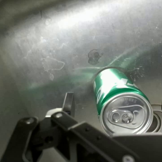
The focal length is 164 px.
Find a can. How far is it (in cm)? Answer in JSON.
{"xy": [110, 83], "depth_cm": 19.0}
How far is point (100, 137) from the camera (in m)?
0.083
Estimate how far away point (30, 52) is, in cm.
24.7
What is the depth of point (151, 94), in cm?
27.2
